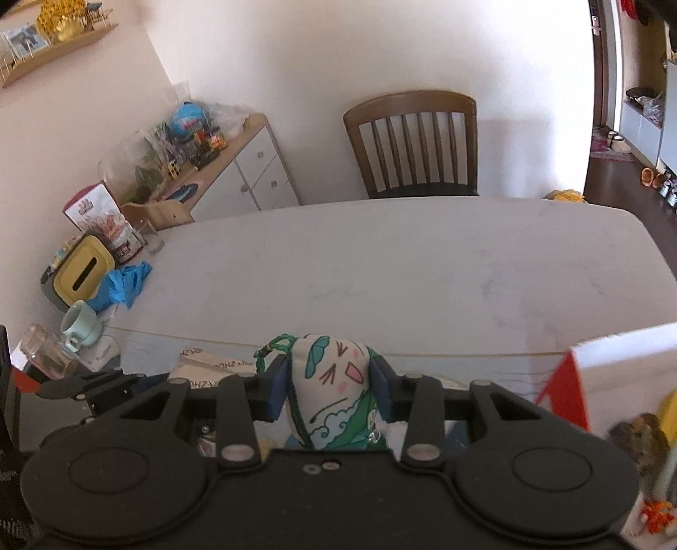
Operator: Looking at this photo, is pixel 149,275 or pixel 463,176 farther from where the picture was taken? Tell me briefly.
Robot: Pixel 463,176 is farther.
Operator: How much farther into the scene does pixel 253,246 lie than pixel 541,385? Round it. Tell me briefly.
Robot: I'd say 30 cm.
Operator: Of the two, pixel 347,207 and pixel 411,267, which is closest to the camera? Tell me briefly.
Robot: Pixel 411,267, it seems.
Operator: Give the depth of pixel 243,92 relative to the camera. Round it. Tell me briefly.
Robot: 101 cm.
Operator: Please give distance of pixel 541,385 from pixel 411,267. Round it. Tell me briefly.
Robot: It's about 23 cm.
